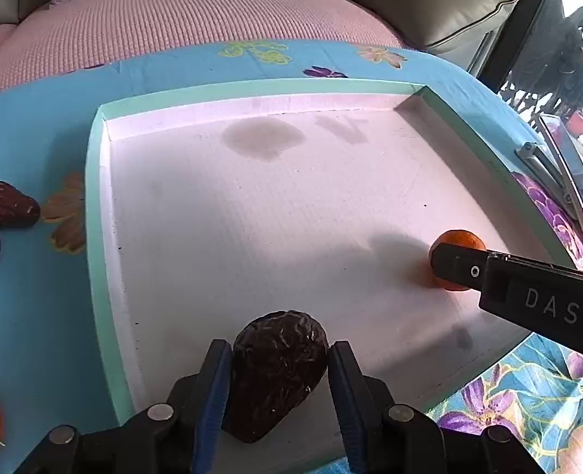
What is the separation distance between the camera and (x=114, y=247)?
16.2 centimetres

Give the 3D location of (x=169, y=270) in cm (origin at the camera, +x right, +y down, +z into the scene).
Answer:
(-6.1, 1.7, 16.2)

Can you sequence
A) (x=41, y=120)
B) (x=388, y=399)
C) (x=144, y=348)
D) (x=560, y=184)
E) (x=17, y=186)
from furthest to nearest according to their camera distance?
(x=560, y=184) > (x=41, y=120) > (x=17, y=186) > (x=144, y=348) > (x=388, y=399)

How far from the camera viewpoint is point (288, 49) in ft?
1.135

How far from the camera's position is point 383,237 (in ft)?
0.656

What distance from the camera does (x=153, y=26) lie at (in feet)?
1.169

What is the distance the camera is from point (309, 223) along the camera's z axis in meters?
0.196

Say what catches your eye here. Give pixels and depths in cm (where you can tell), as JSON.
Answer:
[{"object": "orange", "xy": [460, 242]}, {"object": "dark wrinkled date", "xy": [276, 379], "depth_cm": 11.4}, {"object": "white tray", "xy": [95, 203], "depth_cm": 14.9}]

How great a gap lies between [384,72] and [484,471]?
1.303 ft

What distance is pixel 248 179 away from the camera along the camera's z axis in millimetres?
208

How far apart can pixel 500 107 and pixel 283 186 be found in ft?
1.272

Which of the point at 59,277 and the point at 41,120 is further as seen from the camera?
the point at 41,120

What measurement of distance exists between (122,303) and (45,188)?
0.372 ft

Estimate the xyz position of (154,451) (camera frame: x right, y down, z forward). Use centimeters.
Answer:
(-3.0, 4.7, 5.9)

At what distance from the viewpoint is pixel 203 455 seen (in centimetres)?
6.7

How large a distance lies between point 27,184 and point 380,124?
285 millimetres

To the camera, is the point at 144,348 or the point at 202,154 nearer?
the point at 144,348

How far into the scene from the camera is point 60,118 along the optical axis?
22.1 cm
